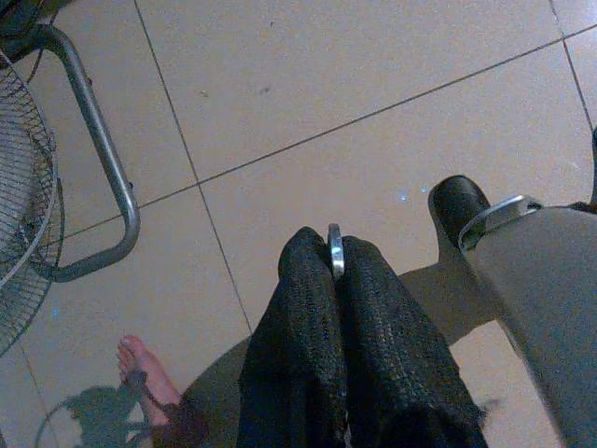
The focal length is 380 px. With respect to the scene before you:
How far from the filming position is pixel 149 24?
0.648 m

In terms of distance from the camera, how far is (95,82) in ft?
2.192

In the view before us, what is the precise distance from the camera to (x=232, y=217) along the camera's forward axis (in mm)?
654

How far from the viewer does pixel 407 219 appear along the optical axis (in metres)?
0.589

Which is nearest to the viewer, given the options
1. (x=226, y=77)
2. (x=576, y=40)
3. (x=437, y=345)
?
(x=437, y=345)

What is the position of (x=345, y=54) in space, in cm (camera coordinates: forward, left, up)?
(58.8, -7.4, 27.1)

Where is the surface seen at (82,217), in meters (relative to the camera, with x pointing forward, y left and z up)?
(0.681, 0.392, 0.016)

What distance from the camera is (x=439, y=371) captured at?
5.7 cm

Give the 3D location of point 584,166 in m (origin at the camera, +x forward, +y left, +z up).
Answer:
(0.527, -0.407, 0.086)

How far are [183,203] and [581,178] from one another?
0.625 metres

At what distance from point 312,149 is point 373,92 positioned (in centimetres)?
12.9

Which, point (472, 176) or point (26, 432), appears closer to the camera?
point (472, 176)

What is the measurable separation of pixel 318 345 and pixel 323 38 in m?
0.620

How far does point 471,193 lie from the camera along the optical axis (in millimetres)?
525

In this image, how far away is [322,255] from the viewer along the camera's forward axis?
3.18 inches

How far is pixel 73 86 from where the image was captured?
0.644 metres

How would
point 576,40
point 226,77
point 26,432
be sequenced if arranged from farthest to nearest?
point 26,432
point 226,77
point 576,40

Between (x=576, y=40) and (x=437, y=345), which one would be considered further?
(x=576, y=40)

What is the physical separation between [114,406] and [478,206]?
74.7 centimetres

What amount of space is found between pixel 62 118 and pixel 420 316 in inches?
30.81

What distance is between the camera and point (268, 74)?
61.9 cm

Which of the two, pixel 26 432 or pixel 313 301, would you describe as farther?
pixel 26 432

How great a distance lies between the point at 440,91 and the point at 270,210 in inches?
12.79
